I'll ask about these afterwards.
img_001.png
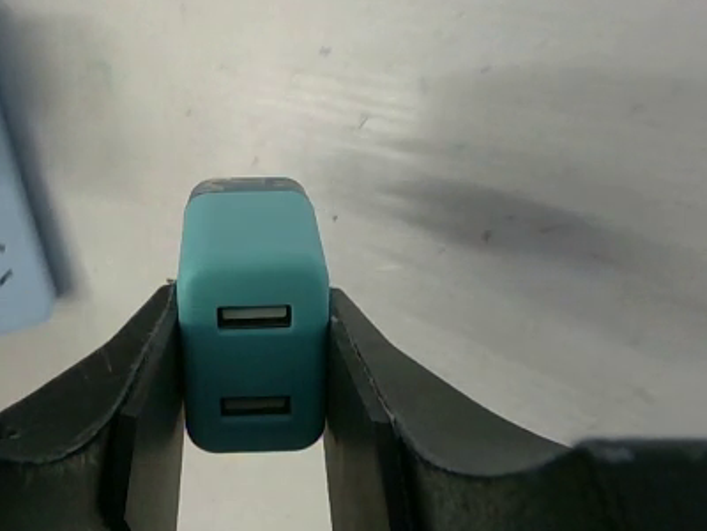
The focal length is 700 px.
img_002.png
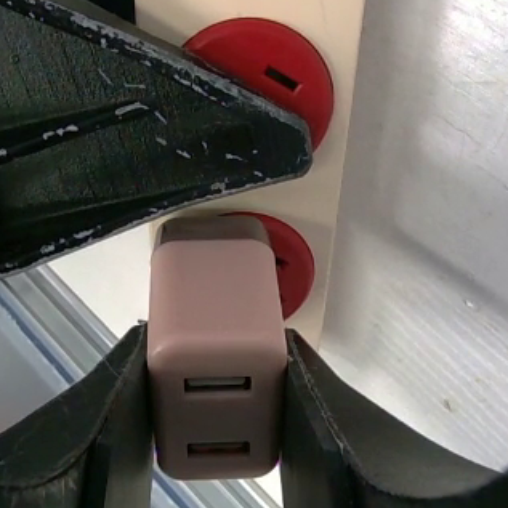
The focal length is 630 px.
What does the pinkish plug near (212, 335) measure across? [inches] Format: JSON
{"estimate_in": 1.1}

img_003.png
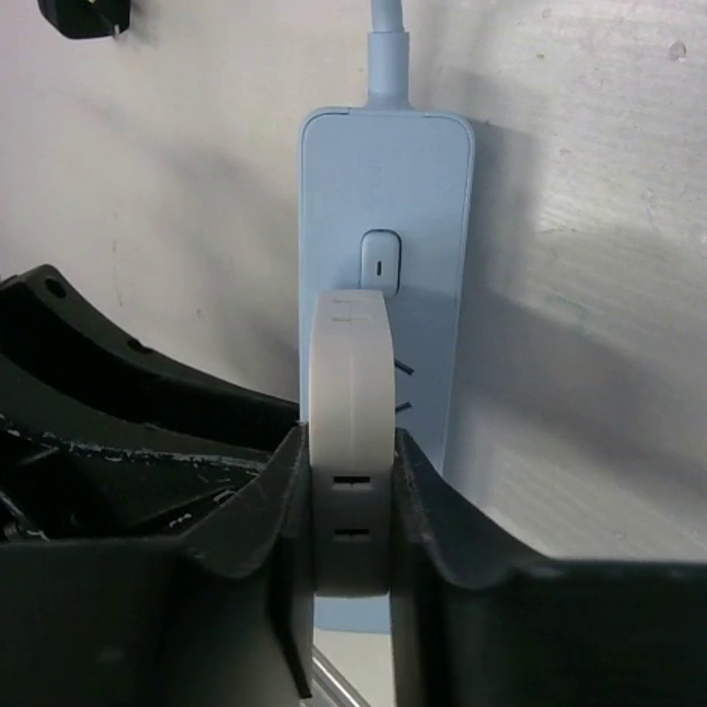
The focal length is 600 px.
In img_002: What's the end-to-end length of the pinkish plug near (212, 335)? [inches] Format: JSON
{"estimate_in": 2.2}

